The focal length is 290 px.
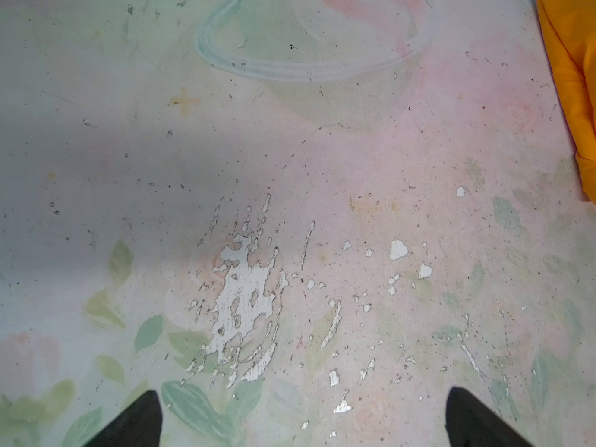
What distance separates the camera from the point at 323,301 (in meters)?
0.260

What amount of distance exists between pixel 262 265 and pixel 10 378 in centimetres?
18.2

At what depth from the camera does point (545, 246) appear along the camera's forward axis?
1.131 ft

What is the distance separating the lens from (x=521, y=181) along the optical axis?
0.349 meters

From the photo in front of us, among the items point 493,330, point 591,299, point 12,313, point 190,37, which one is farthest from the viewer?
point 591,299

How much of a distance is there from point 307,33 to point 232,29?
7.4 centimetres

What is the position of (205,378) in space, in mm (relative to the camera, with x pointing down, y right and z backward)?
(113, -72, -226)

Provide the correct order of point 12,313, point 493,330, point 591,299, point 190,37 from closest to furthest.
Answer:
point 12,313 < point 190,37 < point 493,330 < point 591,299

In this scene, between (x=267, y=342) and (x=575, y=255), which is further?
(x=575, y=255)

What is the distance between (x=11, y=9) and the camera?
228mm

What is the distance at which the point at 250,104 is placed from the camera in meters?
0.268

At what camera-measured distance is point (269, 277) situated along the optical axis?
25.0 cm

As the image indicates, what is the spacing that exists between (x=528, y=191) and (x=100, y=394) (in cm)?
46.9

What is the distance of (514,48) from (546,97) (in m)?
0.074

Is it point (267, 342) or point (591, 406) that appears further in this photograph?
point (591, 406)

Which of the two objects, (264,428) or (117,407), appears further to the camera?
(264,428)

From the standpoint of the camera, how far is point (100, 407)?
20.6 cm

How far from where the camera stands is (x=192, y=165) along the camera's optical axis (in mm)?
247

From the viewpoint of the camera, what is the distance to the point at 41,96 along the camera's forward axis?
0.738ft

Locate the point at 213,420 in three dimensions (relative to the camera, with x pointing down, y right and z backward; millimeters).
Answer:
(143, -66, -223)

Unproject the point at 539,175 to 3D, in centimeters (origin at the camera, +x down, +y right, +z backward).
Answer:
(-5.5, 30.2, -35.9)

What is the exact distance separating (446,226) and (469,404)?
259 millimetres

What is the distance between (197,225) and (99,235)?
2.72 inches
